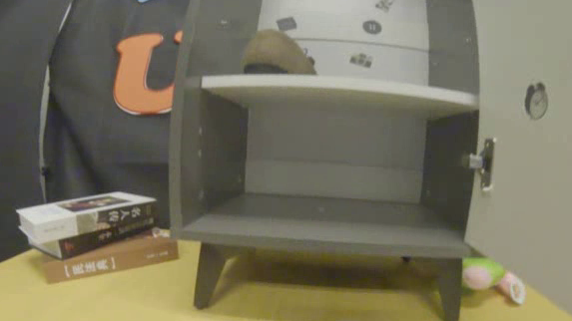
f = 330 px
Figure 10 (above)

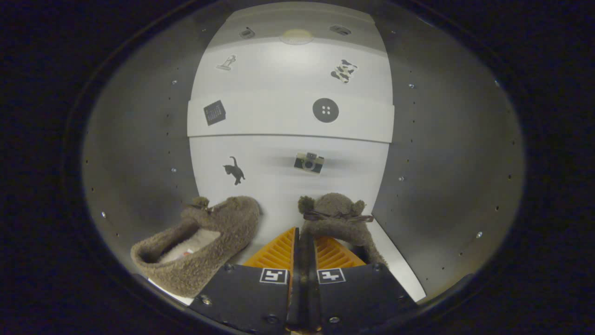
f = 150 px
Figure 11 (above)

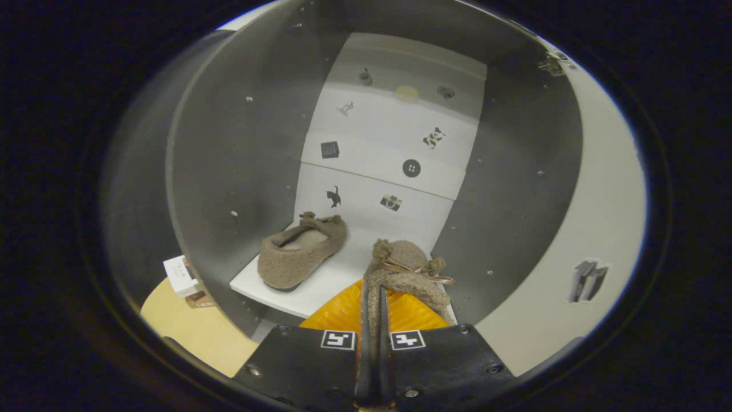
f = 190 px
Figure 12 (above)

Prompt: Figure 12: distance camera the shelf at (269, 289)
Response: I'd estimate 22 centimetres.

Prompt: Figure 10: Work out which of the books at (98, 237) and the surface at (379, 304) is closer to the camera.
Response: That would be the surface at (379, 304).

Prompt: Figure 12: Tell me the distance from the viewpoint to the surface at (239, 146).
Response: 17 centimetres.

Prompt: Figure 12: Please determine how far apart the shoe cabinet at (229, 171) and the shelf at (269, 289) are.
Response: Estimated: 19 centimetres.

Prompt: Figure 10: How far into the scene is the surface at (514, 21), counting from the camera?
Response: It's roughly 24 centimetres from the lens.

